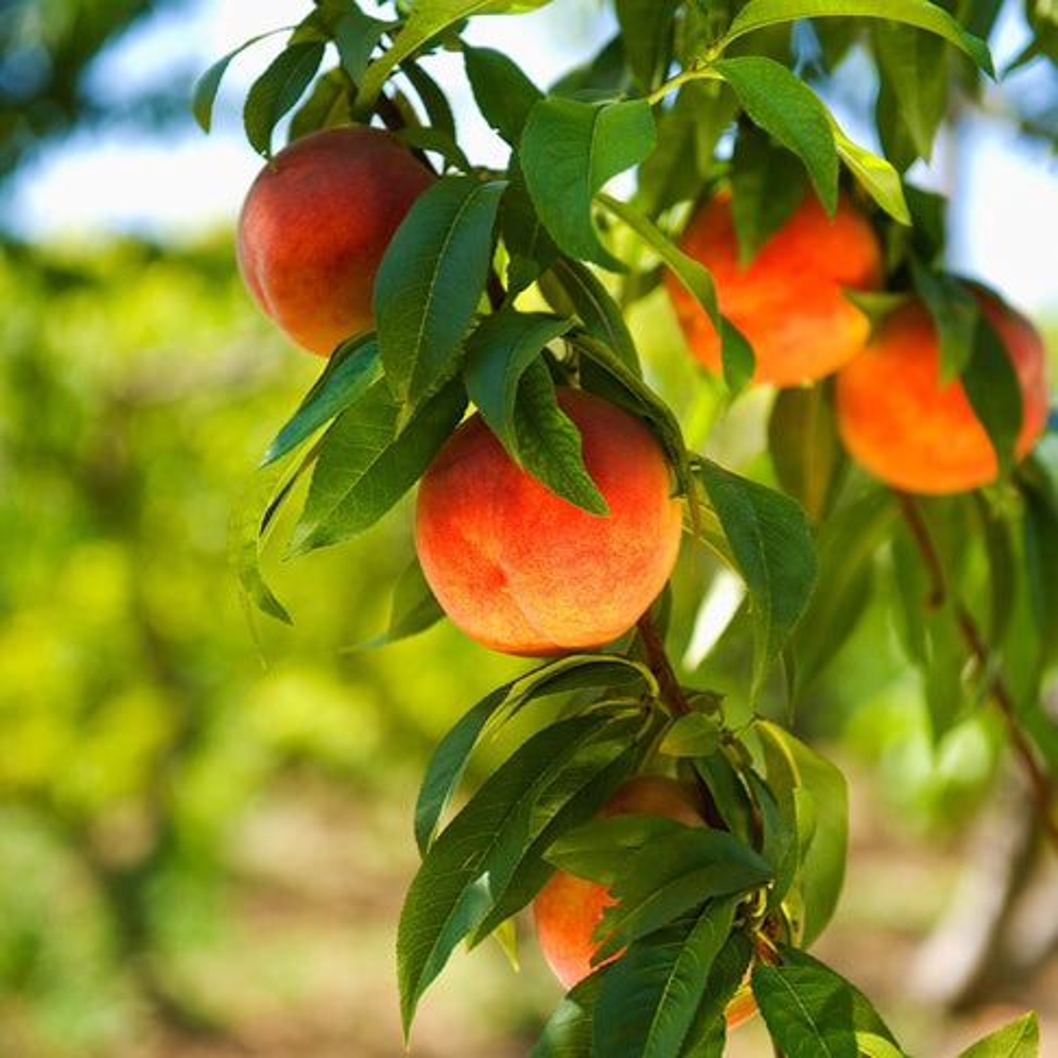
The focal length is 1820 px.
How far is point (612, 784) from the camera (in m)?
0.529
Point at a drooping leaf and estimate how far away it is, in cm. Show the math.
Location: (488, 847)
Opposite edges: (401, 1015), (595, 712)
Span in the image = sqrt((595 - 401)^2 + (1015 - 712)^2) = 360 px
True span: about 9.9 cm
Distance from the camera = focal length * true span / span in the image = 1820 * 9.9 / 360 = 50.0 cm
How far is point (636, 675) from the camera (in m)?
0.531
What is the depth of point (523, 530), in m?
0.497
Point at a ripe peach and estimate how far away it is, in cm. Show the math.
Location: (549, 538)
Opposite edges: (423, 569), (678, 501)
Span in the image = sqrt((678 - 423)^2 + (569 - 501)^2) = 264 px
True span: about 7.3 cm
Distance from the camera = focal length * true span / span in the image = 1820 * 7.3 / 264 = 50.3 cm
